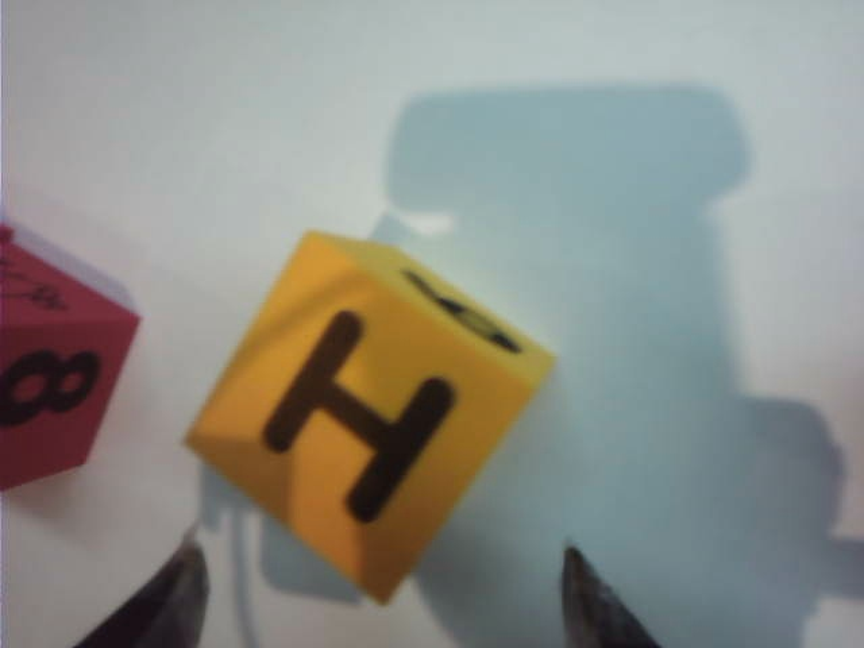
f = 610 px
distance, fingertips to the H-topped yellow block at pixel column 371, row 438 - 1.9 cm
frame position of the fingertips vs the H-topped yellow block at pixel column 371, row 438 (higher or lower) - lower
